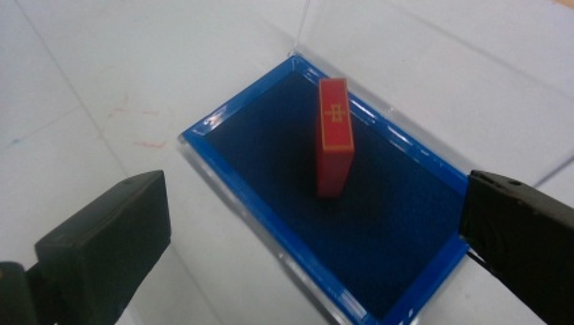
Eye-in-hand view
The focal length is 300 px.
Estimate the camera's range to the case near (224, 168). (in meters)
0.143 m or so.

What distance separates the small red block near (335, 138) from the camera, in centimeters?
Looks like 9.7 cm.

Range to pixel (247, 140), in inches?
The depth is 5.9 in.

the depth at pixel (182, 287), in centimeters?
Pixel (182, 287) sits about 13.4 cm away.

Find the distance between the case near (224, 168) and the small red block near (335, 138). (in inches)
approx 2.6 in

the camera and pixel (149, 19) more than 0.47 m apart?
Nope.

